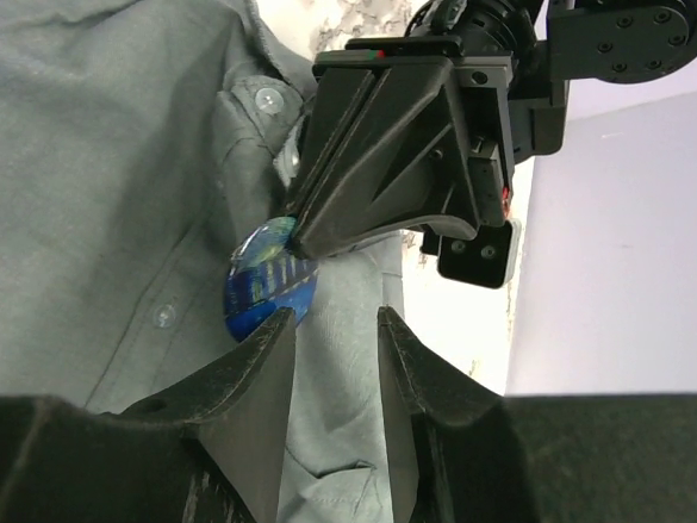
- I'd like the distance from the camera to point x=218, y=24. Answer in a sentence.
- Point x=218, y=24 sits 24.1 cm from the camera.
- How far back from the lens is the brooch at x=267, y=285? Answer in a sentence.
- Relative to the camera, the brooch at x=267, y=285 sits at a depth of 14.2 cm.
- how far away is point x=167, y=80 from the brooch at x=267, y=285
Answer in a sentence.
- The actual distance between the brooch at x=267, y=285 and point x=167, y=80 is close to 13.4 cm.
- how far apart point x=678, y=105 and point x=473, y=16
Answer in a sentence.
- In the real scene, point x=678, y=105 and point x=473, y=16 are separated by 54.7 cm, point to point.
